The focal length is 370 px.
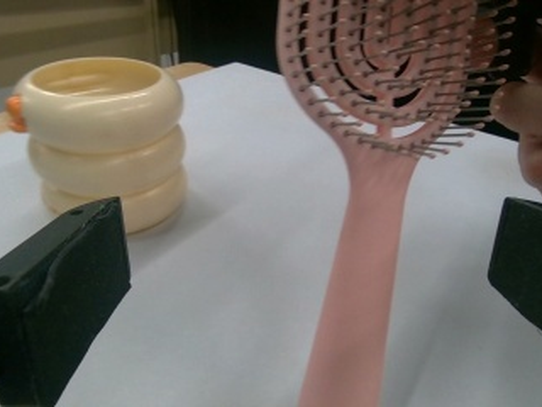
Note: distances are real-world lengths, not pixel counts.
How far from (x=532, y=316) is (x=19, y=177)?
357 mm

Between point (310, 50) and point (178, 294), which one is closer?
point (310, 50)

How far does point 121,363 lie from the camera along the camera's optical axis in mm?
187

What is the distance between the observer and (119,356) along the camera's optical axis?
19.0 cm

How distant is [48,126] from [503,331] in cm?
29.4

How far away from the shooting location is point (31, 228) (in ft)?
0.853

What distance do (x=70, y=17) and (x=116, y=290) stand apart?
5.406ft

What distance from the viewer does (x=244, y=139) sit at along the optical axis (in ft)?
1.303

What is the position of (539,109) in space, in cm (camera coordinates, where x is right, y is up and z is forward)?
(11.1, 3.9, 15.1)

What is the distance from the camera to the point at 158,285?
0.753 ft

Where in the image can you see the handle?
[359,289]

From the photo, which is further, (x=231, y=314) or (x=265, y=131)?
(x=265, y=131)

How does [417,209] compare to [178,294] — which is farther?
[417,209]

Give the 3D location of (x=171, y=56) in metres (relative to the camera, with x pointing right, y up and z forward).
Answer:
(-0.482, 0.712, 1.780)

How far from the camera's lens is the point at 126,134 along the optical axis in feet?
0.702

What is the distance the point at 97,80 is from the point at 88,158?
8.2 cm

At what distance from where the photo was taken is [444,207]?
12.74 inches

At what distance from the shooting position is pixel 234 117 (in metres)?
0.439
